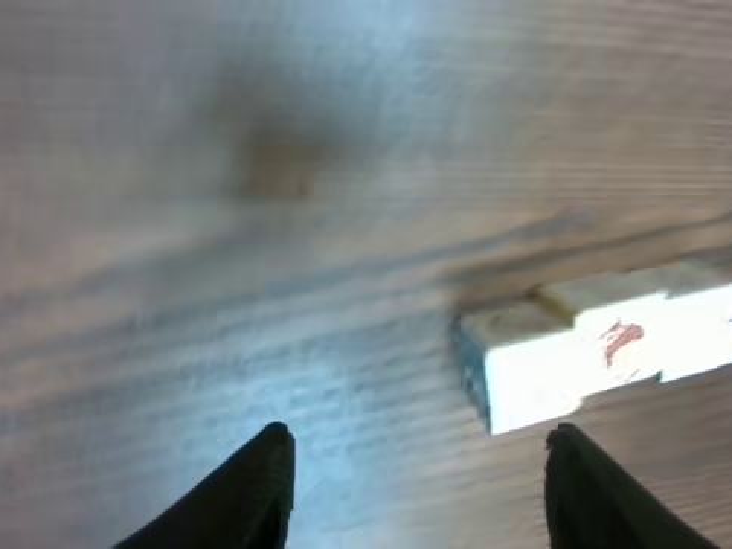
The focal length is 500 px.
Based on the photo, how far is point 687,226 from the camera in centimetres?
17.4

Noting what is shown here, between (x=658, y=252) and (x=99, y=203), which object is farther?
(x=658, y=252)

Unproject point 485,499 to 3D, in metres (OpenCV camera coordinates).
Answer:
(0.049, 0.092, 0.197)

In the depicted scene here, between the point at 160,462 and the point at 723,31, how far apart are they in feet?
0.789

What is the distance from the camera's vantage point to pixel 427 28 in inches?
5.73

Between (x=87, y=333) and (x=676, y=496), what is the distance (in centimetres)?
24.6

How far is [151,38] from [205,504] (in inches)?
4.86

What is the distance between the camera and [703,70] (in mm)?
159

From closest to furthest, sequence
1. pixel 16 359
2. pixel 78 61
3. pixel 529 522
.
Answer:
1. pixel 78 61
2. pixel 16 359
3. pixel 529 522

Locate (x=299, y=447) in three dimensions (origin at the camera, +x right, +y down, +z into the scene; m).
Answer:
(-0.023, 0.062, 0.179)

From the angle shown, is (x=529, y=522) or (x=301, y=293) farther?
(x=529, y=522)

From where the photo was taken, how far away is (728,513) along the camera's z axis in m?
0.219

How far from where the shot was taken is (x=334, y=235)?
159 mm

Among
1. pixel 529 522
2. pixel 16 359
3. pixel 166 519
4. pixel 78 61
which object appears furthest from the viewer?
pixel 529 522

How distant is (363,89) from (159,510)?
158mm

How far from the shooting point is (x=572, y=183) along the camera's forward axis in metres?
0.164

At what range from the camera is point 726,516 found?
21.9cm

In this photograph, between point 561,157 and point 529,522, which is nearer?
point 561,157

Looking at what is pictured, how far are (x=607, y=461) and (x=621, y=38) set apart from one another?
13.9 cm

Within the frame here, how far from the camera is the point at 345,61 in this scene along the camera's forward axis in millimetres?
146

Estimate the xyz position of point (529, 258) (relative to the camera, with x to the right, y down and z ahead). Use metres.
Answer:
(0.058, -0.006, 0.170)

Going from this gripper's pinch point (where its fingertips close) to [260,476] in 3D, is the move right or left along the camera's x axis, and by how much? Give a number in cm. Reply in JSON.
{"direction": "left", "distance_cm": 2.5}

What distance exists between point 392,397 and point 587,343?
0.230 ft

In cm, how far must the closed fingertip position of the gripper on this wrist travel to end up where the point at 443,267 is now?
8.3

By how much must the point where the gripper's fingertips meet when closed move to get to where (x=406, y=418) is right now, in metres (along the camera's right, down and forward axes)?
(0.007, 0.019, 0.087)

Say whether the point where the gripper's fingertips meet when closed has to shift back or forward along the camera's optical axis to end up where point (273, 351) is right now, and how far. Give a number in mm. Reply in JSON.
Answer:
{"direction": "forward", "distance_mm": 73}

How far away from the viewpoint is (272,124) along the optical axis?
0.148 meters
